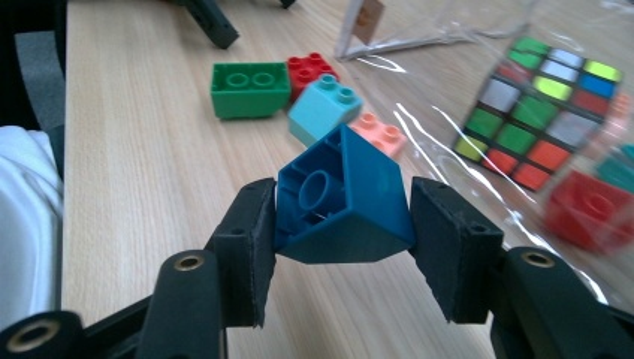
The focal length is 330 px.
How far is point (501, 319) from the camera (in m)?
0.068
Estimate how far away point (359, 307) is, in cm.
14.4
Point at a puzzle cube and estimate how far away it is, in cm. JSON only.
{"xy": [542, 112], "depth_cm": 16.1}
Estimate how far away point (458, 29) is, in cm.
31.5
